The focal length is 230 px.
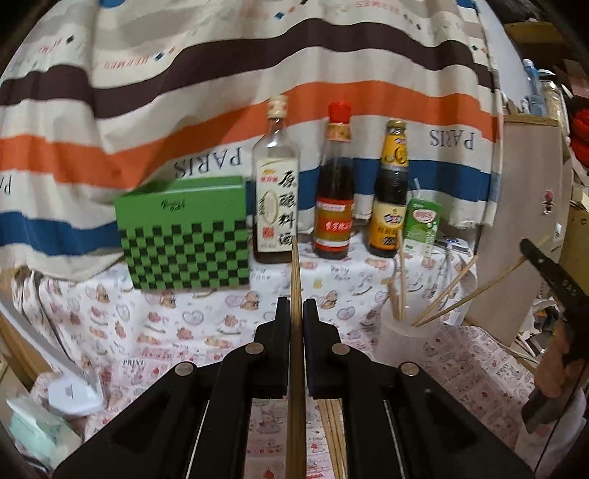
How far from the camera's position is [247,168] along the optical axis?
1.214 feet

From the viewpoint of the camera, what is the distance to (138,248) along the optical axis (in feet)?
0.795

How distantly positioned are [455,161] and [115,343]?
2.377ft

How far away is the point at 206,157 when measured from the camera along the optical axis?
357 mm

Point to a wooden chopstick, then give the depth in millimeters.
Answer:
[295, 353], 92 millimeters

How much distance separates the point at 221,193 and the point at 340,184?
184 mm

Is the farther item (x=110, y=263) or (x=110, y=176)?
(x=110, y=263)

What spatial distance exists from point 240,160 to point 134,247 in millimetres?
227

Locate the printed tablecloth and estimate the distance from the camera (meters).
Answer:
[165, 324], 0.317 meters

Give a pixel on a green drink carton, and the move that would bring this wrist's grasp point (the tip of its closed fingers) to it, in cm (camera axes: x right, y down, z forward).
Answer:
(422, 227), offset (25.1, -7.1, 25.9)

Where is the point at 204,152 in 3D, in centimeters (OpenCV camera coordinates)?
(-15.4, -16.2, 34.8)

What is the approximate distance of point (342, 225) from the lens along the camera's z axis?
0.354 m

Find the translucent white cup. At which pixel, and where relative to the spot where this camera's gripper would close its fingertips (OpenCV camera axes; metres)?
[401,338], offset (0.160, 0.103, 0.157)

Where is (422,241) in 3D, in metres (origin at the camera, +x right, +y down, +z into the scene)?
(0.255, -0.009, 0.396)

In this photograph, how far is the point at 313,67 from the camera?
0.273 m

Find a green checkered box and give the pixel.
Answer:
(183, 235)

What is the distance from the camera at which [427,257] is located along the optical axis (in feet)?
1.300

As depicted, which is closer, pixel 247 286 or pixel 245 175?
pixel 247 286

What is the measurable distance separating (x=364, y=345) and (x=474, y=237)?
384 millimetres

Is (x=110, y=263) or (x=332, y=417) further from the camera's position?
(x=110, y=263)

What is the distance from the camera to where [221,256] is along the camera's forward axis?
0.904 ft

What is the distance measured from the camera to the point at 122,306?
0.285m
